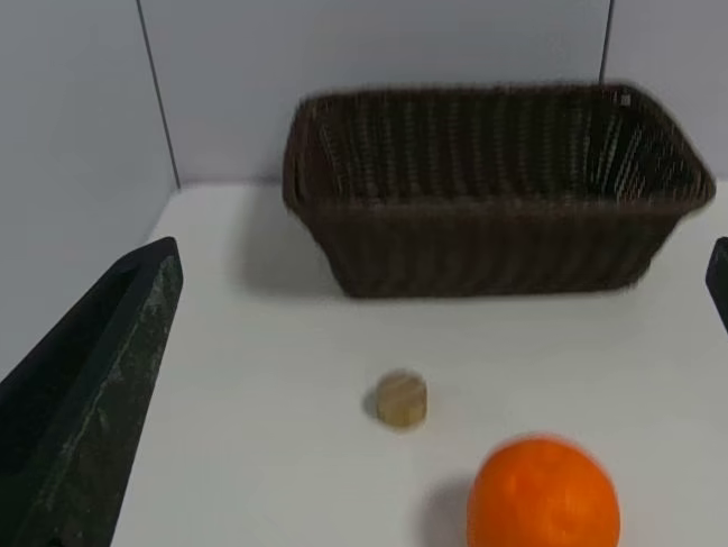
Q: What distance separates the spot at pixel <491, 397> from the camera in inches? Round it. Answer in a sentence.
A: The distance from the camera to the spot at pixel <491, 397> is 19 inches.
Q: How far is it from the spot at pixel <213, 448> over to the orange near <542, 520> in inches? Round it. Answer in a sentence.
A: The orange near <542, 520> lies at a distance from the spot at pixel <213, 448> of about 9 inches.
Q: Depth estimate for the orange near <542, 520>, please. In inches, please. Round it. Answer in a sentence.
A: From the viewpoint of this photo, the orange near <542, 520> is 13 inches away.
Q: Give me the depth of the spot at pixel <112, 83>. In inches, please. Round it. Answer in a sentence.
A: In this image, the depth of the spot at pixel <112, 83> is roughly 22 inches.
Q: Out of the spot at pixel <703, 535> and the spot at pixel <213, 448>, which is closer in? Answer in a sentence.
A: For the spot at pixel <703, 535> versus the spot at pixel <213, 448>, closer to the camera is the spot at pixel <703, 535>.
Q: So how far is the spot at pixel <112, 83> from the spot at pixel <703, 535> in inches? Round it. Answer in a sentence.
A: The distance separating the spot at pixel <112, 83> and the spot at pixel <703, 535> is roughly 20 inches.
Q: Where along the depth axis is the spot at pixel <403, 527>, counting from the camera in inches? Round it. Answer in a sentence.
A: The spot at pixel <403, 527> has a depth from the camera of 16 inches.
